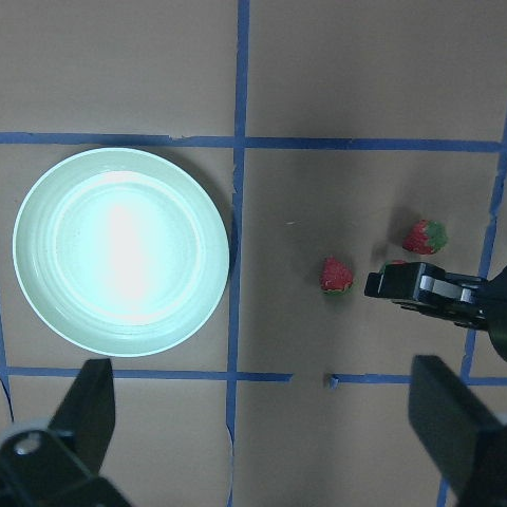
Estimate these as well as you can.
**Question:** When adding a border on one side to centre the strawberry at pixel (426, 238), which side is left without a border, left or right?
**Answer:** left

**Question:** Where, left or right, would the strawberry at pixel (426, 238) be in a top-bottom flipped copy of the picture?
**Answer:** right

